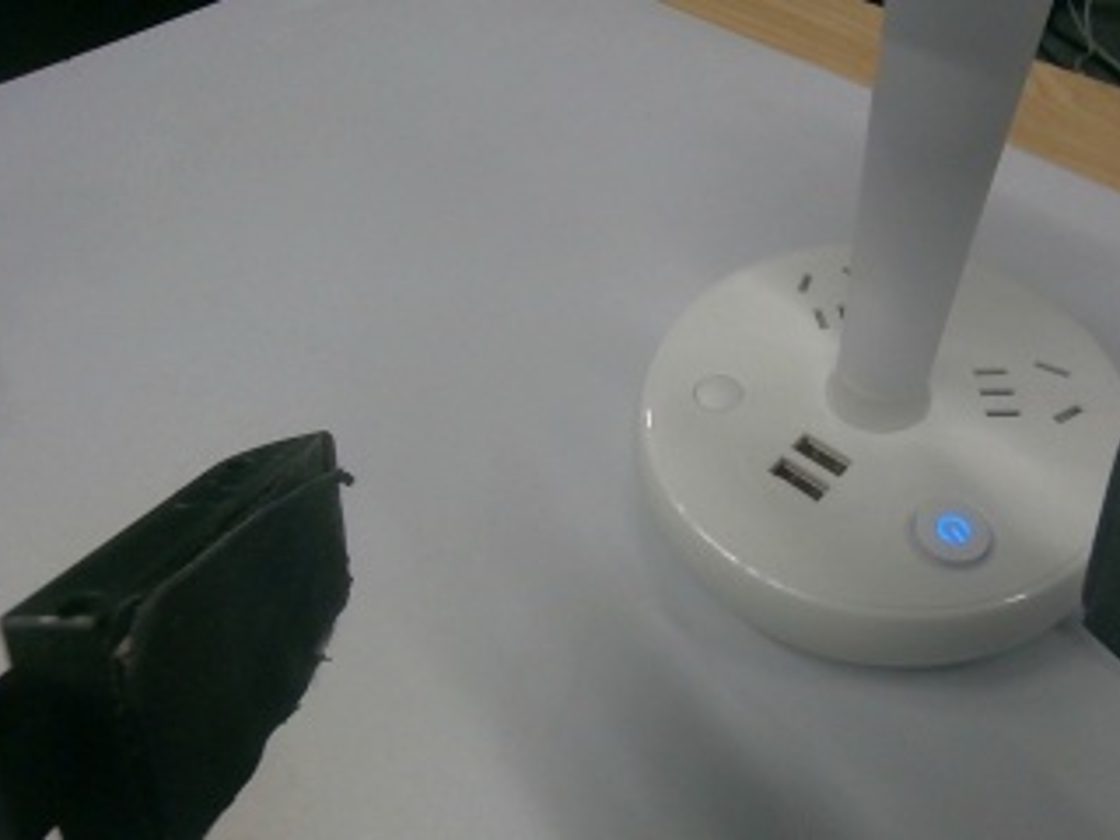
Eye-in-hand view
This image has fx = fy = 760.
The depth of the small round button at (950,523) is 16.0 centimetres.
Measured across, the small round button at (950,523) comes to 1.6 centimetres.
